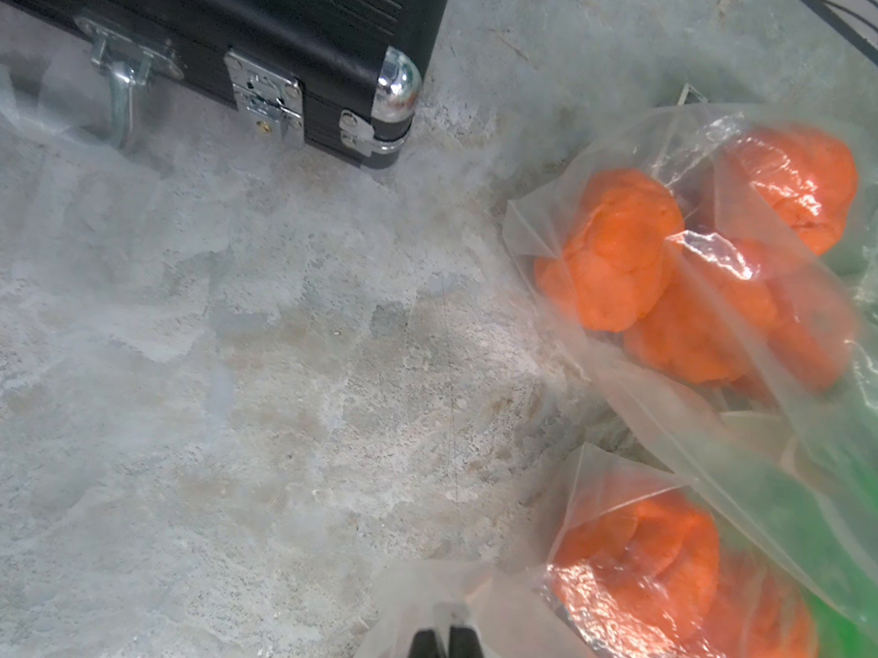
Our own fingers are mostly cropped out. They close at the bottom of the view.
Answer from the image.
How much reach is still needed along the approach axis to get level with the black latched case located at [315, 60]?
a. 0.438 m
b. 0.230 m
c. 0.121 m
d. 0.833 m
c
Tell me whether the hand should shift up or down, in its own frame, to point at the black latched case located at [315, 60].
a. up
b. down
a
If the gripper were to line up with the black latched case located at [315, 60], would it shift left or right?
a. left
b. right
a
